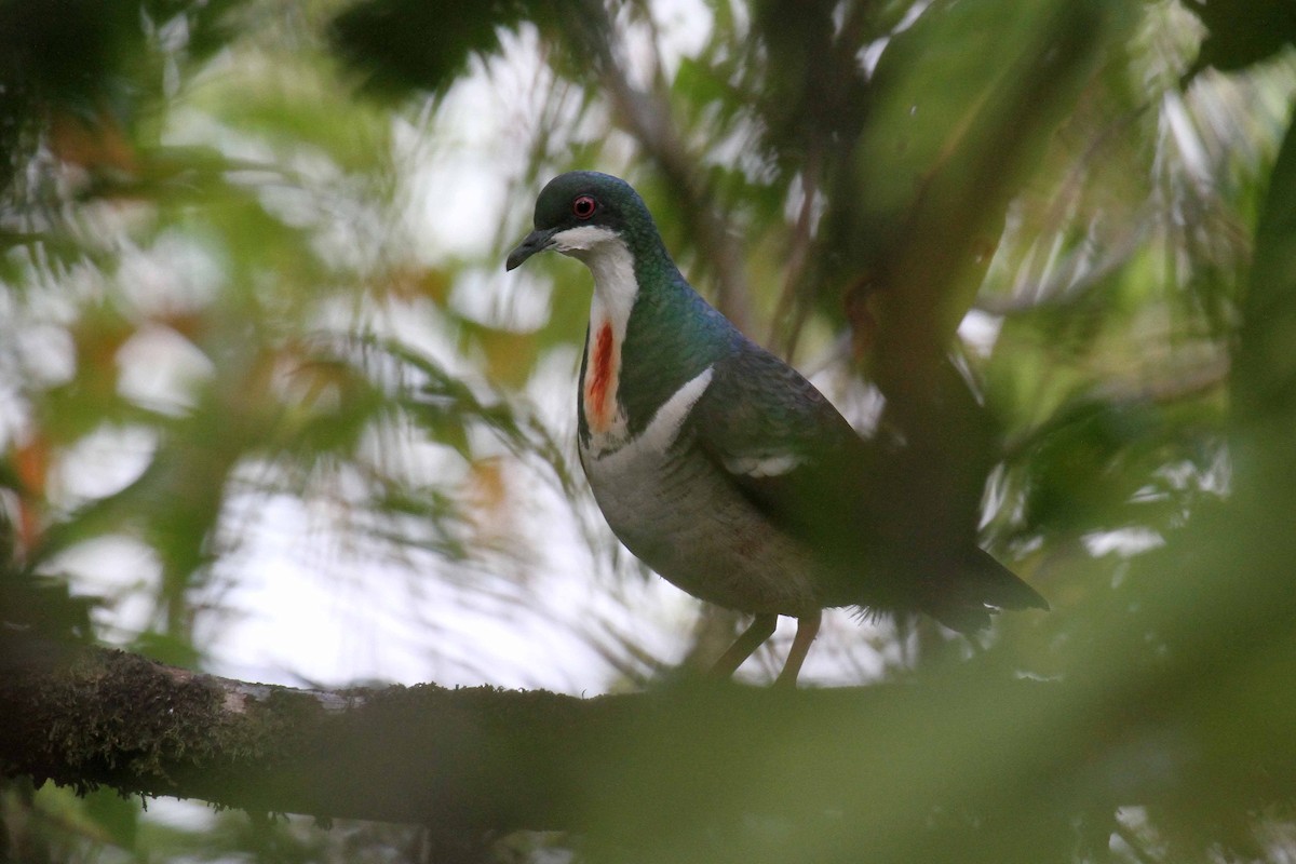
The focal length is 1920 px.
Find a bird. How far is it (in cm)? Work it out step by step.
Location: (739, 450)
Opposite edges: (532, 233), (957, 630)
Size in pixels = √((957 − 532)² + (630 − 233)²) = 582 px
True size ≈ 25.0 cm
Depth = focal length × true size ÷ size in pixels = 1920 × 25.0 ÷ 582 = 82.5 cm
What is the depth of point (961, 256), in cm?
44.1
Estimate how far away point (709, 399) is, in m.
0.83
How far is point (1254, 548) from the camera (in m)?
0.41
